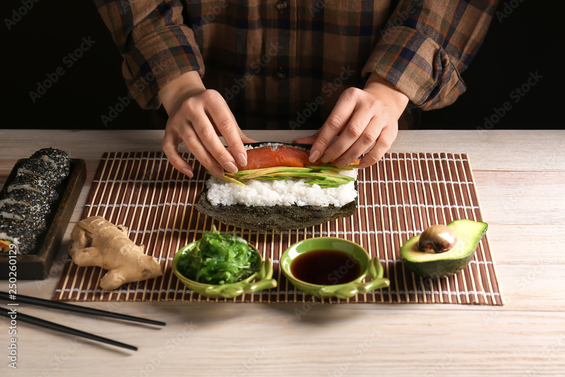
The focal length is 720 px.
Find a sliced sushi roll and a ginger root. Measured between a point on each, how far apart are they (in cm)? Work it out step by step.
Sliced sushi roll: pixel (31, 183), depth ≈ 83.2 cm
Ginger root: pixel (111, 252), depth ≈ 76.4 cm
Gap across the image ≈ 13.2 cm
Depth gap = 83.2 − 76.4 = 6.8 cm
Total distance = √(gap across the image² + depth gap²) = √(13.2² + 6.8²) = 14.8 cm
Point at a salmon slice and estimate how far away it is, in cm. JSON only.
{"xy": [280, 157], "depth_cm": 87.5}
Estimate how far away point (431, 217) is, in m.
0.853
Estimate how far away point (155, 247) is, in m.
0.818
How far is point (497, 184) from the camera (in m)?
0.912
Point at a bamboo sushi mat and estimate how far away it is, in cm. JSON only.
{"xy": [369, 226], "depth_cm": 84.3}
